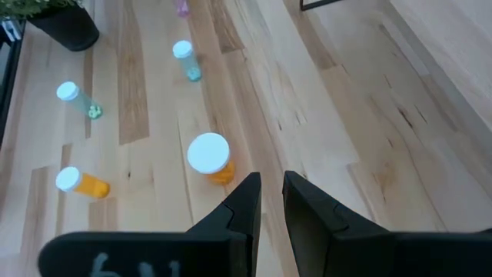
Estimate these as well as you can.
Operator: After mirroring the image top-to-bottom, which would appear higher, the small medicine bottle near (x=209, y=151) or the plant?
Robot: The small medicine bottle
Operator: Where should a text box go to avoid covering the plant, right or left?
Robot: Right
Operator: Tap the plant on its left side, camera view. Does the plant end up closer or farther, relative to the small medicine bottle near (x=209, y=151)?
Robot: Closer
Operator: If you cropped rows off the bottom of the photo one at a time, which of the small medicine bottle near (x=209, y=151) or the plant would disappear first?
Robot: The small medicine bottle
Operator: In the camera's view, shifting the gripper which way, left or right, would widen the sideways gap to the small medicine bottle near (x=209, y=151)?
Robot: Right
